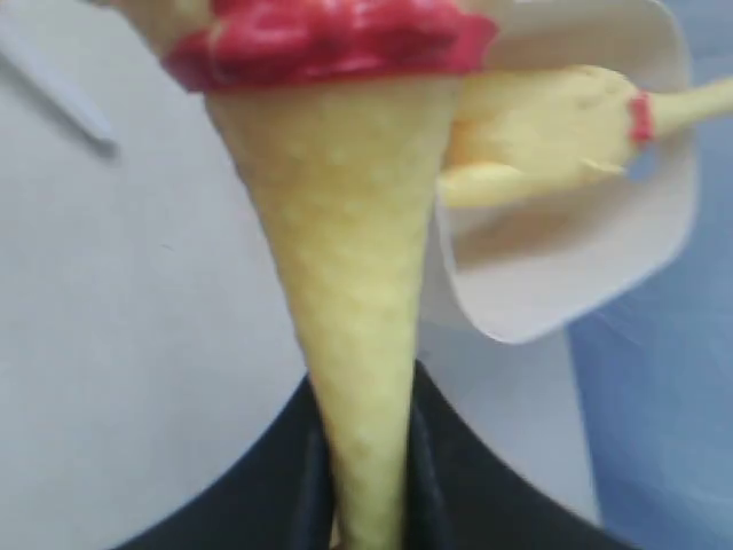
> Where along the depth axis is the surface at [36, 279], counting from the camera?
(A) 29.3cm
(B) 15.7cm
(A) 29.3cm
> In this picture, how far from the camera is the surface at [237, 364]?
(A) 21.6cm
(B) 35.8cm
(B) 35.8cm
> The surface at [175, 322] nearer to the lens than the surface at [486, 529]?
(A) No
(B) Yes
(A) No
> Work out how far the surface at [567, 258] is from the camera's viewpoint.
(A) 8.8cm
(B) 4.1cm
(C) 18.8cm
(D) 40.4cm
(D) 40.4cm
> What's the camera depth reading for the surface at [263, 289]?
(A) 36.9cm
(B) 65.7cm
(A) 36.9cm
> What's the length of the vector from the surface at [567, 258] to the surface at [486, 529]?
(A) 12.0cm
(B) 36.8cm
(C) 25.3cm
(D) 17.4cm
(B) 36.8cm
